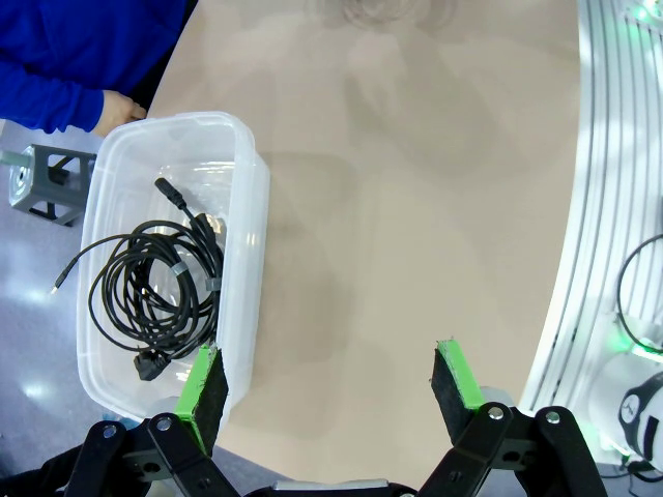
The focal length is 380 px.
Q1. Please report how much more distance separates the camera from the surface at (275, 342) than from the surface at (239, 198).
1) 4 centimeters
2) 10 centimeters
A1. 2) 10 centimeters

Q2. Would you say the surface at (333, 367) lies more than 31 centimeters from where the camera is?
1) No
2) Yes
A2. 2) Yes

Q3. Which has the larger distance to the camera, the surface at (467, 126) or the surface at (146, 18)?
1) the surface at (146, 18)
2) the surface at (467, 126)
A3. 1) the surface at (146, 18)

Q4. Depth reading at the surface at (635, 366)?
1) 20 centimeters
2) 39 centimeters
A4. 2) 39 centimeters

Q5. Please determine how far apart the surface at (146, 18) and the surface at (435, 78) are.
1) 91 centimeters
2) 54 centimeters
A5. 2) 54 centimeters

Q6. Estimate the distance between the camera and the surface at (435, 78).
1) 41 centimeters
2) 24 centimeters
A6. 1) 41 centimeters

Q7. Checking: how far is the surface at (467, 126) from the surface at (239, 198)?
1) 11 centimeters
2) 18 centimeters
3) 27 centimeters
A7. 3) 27 centimeters

